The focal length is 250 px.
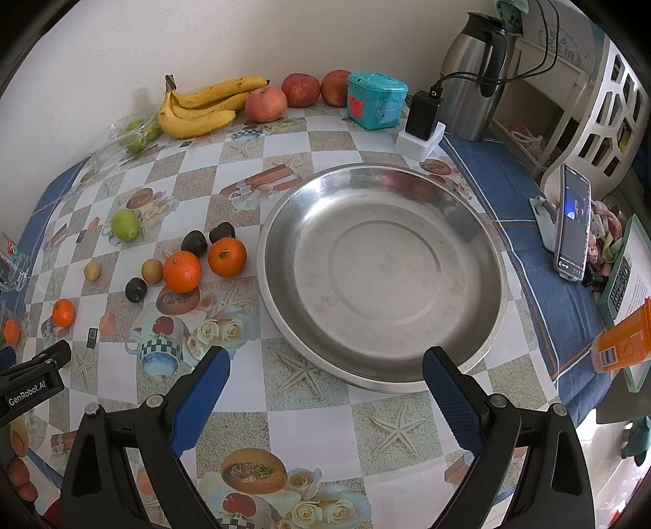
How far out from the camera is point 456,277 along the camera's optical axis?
0.751 ft

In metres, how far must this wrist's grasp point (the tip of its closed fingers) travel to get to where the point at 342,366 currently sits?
0.048

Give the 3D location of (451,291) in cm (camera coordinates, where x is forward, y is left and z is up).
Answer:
(22.2, -12.5, -1.2)

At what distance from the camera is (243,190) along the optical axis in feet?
0.918

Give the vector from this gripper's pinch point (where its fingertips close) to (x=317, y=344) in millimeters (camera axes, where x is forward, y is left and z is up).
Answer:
(55, 6, -12)

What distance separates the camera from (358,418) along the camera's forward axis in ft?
0.564

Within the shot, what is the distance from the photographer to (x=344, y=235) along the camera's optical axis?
25.0 centimetres

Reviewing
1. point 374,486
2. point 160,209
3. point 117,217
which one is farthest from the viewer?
point 160,209

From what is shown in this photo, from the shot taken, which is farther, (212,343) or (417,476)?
(212,343)

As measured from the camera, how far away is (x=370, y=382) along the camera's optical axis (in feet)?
0.513

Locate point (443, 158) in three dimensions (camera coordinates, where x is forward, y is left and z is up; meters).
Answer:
(0.324, -0.186, 0.188)

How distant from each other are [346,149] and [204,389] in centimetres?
33.5

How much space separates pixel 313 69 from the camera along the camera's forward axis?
0.380 m

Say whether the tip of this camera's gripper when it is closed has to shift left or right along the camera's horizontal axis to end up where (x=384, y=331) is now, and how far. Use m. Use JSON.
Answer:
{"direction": "right", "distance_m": 0.050}

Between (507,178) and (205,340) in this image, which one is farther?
(507,178)

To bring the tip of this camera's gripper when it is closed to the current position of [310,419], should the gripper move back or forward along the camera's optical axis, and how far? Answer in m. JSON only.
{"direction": "forward", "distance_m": 0.042}

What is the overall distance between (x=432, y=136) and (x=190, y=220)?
356mm

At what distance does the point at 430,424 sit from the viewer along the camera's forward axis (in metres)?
0.166

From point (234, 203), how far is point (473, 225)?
10.68 inches

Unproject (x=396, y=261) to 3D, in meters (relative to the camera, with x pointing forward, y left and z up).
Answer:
(0.238, -0.071, 0.019)

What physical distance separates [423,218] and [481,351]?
15.9cm

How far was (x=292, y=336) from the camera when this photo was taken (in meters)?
0.171

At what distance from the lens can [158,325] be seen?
20.1 centimetres

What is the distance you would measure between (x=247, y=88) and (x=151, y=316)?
16.32 inches

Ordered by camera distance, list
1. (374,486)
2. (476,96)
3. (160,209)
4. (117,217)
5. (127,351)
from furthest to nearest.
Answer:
1. (476,96)
2. (160,209)
3. (117,217)
4. (127,351)
5. (374,486)

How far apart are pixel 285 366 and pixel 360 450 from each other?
9.2 cm
